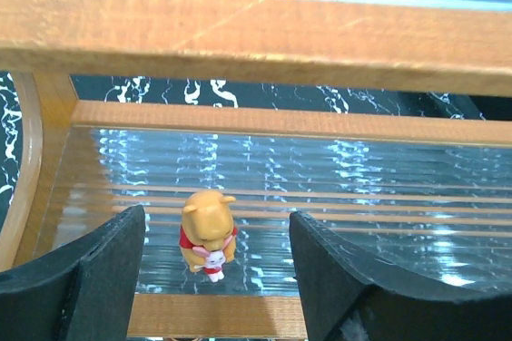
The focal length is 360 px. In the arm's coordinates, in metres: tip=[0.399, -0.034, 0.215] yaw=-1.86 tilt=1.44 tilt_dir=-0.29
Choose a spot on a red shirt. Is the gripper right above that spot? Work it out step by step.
Red shirt: at (183, 242)
Where the gripper would land: (218, 219)
Offset right in the image ≈ -0.015 m
Offset up in the image ≈ -0.001 m
Image right, in the arm's axes = (cos(yaw), sin(yaw)) = (cos(-1.86), sin(-1.86)) = (-0.285, -0.958)
Image up, in the arm's axes = (-sin(yaw), cos(yaw)) = (0.958, -0.285)
Move = offset right · image right + offset up · image up = -0.015 · (-0.285, -0.958) + (-0.001) · (0.958, -0.285) = (0.003, 0.015) m
Target = tip + move = (0.399, -0.034) + (0.003, 0.015) = (0.402, -0.019) m
Distance to move = √(0.003² + 0.015²) = 0.015 m
Lined up (within 0.02 m)? 0.015 < 0.02, so yes
